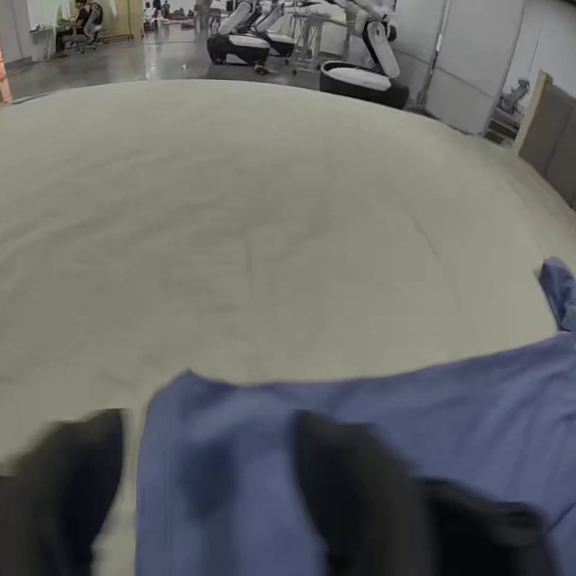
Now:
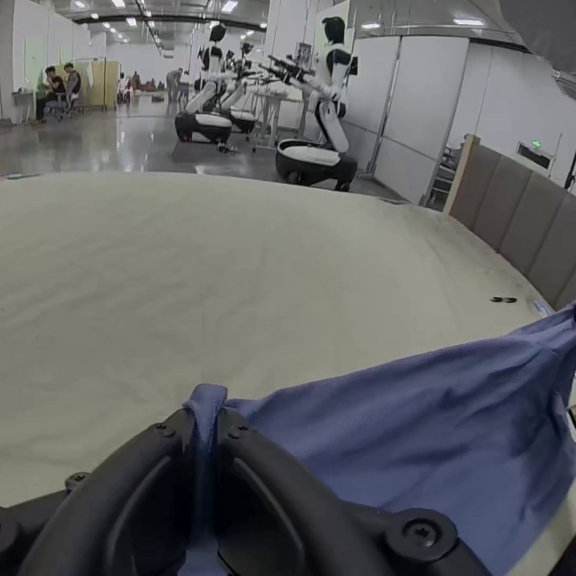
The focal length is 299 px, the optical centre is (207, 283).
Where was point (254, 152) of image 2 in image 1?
[295, 75]
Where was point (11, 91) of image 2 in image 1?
[29, 30]
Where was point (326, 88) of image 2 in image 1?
[374, 7]
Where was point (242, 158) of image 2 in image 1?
[281, 81]
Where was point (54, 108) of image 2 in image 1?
[76, 41]
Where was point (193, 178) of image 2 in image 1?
[231, 83]
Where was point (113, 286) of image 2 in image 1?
[116, 204]
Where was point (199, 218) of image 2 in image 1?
[242, 120]
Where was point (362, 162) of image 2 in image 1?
[413, 92]
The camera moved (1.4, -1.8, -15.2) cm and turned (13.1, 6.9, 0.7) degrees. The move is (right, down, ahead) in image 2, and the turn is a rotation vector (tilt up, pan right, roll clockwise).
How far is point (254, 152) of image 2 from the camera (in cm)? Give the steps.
Same point in image 1: (295, 75)
Lens distortion: too large to triangulate
Depth: about 339.9 cm
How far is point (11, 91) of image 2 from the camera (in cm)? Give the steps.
Same point in image 1: (29, 30)
Lens distortion: too large to triangulate
Depth: about 467.9 cm
